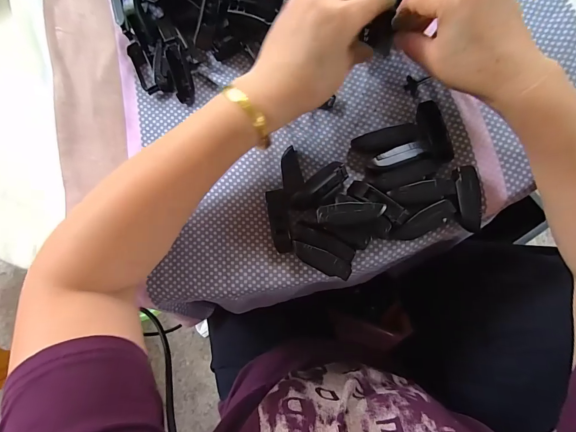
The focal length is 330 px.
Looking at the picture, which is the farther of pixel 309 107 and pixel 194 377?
pixel 194 377

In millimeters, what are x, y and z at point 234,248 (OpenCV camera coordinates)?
(-49, 31, 299)

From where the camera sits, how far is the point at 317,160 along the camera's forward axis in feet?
1.001

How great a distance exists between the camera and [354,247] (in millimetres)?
274

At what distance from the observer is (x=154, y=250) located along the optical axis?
0.257 meters

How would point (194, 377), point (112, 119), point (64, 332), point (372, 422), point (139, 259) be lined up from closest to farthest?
point (64, 332) → point (139, 259) → point (372, 422) → point (112, 119) → point (194, 377)

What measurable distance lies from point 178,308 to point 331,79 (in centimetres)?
27.1

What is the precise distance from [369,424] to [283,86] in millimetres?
280

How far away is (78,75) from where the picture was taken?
33.5 cm

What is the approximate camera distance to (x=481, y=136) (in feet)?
0.969

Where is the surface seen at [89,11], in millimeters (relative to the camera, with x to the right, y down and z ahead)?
(-211, -218, 353)

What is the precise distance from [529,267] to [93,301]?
0.437 metres

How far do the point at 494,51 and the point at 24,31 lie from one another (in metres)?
0.443

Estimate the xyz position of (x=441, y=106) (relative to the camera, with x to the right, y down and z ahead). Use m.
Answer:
(0.140, -0.099, 0.303)

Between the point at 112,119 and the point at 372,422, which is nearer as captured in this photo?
the point at 372,422

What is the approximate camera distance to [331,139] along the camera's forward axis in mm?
310

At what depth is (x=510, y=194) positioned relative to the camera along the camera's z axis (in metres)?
0.287

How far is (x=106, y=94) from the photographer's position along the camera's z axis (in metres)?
0.333

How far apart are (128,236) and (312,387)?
22.4cm

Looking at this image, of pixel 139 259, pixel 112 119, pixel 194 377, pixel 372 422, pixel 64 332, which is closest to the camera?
pixel 64 332

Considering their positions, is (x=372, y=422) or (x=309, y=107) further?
(x=372, y=422)

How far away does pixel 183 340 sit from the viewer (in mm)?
1083

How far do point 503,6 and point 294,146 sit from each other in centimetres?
17.8
